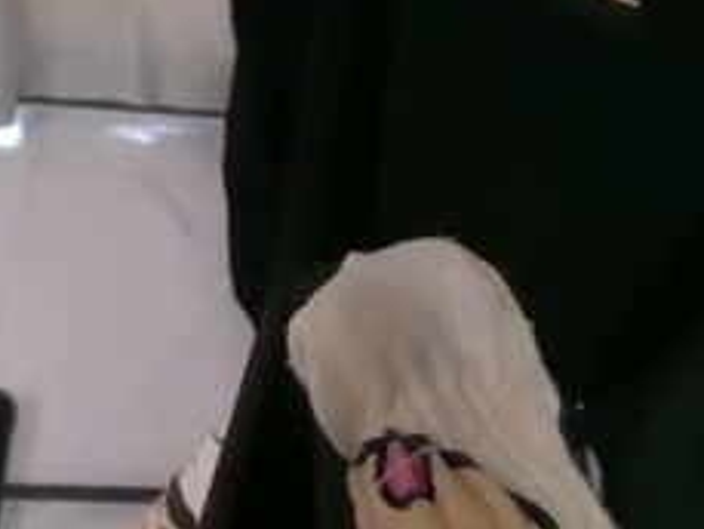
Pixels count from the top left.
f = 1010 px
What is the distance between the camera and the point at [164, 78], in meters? ~1.49 m
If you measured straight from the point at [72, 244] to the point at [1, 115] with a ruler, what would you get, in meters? ~0.24 m
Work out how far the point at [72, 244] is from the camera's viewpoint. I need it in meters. ~1.40 m
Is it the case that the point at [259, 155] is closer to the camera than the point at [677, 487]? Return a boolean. false
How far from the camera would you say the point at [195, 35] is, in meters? ~1.43 m
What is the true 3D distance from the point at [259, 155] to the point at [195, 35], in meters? ~0.82 m
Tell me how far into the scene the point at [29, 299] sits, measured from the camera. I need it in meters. ~1.34 m
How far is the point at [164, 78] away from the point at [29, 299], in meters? ~0.39 m
